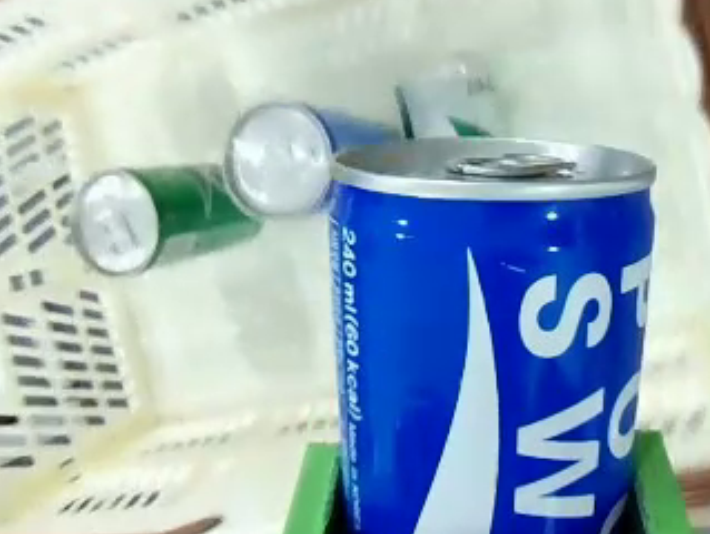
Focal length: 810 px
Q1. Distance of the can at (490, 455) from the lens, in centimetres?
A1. 10.9 centimetres.

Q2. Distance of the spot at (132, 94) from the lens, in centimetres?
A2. 50.9 centimetres.

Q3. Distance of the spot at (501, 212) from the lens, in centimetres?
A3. 10.0 centimetres.

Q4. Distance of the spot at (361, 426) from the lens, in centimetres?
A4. 11.9 centimetres.

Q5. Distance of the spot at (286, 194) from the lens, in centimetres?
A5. 34.7 centimetres.

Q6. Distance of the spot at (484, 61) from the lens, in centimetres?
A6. 43.8 centimetres.

